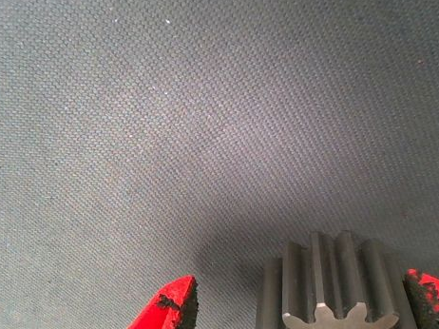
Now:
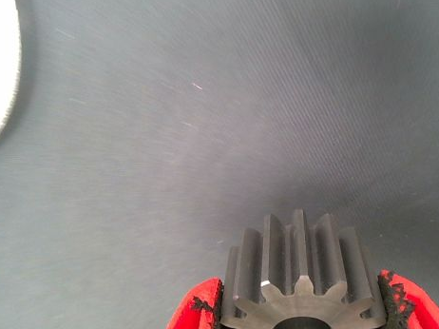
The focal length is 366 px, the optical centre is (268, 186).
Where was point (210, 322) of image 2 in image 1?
on the gripper
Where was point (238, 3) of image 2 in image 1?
out of view
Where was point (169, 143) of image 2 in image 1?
[127, 118]
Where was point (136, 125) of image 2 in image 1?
[71, 90]
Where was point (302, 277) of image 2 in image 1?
moved
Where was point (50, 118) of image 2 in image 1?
out of view
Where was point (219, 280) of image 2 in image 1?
on the gripper
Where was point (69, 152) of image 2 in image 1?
out of view
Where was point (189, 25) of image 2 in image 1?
out of view
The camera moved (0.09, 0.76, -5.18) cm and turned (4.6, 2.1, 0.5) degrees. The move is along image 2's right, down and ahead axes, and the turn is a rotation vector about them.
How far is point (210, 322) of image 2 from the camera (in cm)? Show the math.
Match in image 1: it moves with the camera, so can't triangulate
Depth by eye ≈ 7.7 cm
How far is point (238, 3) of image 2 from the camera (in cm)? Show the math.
Match in image 1: out of view, so can't triangulate
Depth by eye ≈ 10.9 cm
